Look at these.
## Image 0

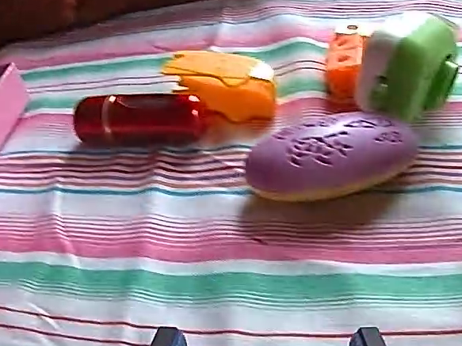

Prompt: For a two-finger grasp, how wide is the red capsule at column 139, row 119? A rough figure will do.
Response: roughly 26 mm

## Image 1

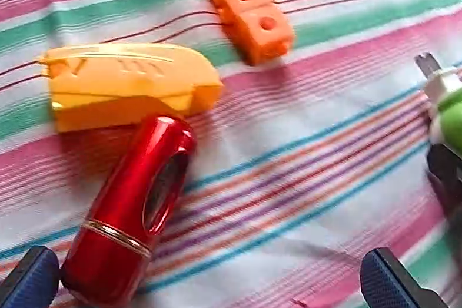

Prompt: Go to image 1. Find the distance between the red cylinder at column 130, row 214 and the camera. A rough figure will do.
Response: roughly 110 mm

